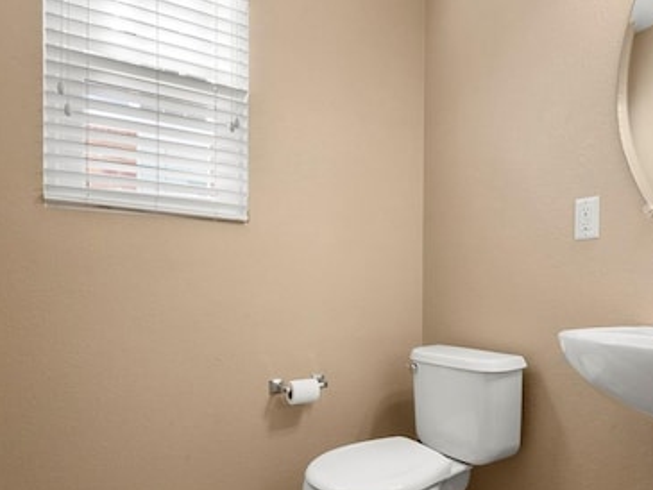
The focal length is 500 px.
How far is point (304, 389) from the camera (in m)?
1.696
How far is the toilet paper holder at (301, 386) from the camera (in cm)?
172.0
